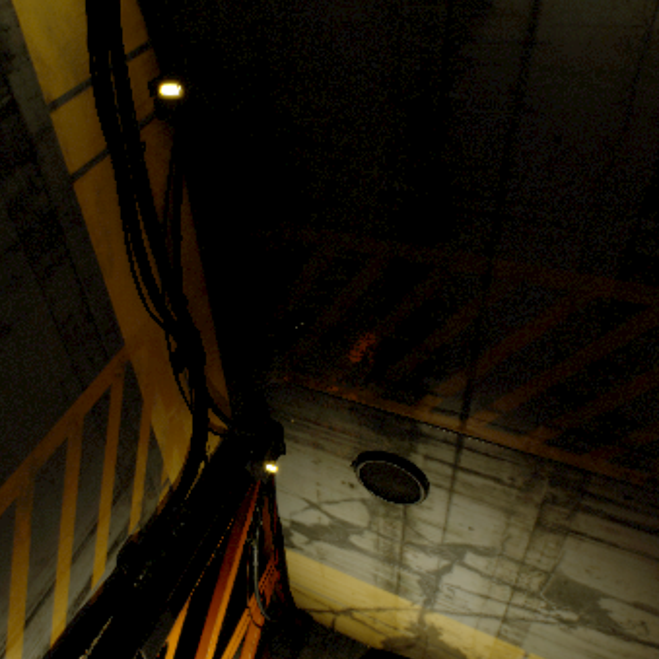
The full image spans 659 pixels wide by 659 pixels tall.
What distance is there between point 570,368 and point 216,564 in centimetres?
589

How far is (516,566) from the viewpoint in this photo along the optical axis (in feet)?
24.6

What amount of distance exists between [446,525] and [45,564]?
15.5 ft

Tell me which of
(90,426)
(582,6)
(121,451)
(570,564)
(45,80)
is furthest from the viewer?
(570,564)

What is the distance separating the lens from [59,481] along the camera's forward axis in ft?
12.9

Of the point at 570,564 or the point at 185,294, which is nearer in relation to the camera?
the point at 185,294

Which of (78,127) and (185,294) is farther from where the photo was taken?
(185,294)

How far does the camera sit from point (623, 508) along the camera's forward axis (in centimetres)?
621

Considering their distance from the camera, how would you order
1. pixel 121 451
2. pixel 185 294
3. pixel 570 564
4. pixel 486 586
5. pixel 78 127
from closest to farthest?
pixel 78 127 → pixel 121 451 → pixel 185 294 → pixel 570 564 → pixel 486 586

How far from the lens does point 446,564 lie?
804 cm

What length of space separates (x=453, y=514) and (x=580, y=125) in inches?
181

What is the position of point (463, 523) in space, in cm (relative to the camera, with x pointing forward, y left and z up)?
(733, -138, -212)

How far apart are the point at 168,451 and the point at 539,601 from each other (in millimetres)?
4903

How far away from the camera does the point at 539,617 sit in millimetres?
7991

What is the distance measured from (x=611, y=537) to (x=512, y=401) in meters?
1.84

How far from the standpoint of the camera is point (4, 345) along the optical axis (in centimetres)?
319

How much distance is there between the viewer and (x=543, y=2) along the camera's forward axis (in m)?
3.67

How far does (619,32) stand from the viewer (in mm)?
3660

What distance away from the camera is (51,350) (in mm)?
3558

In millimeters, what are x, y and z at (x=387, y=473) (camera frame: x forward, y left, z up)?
(7141, -561, -1562)

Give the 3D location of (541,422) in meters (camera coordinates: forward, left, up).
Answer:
(5.86, -1.76, -0.79)

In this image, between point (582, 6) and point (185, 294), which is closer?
point (582, 6)

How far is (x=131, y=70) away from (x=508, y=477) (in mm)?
5084
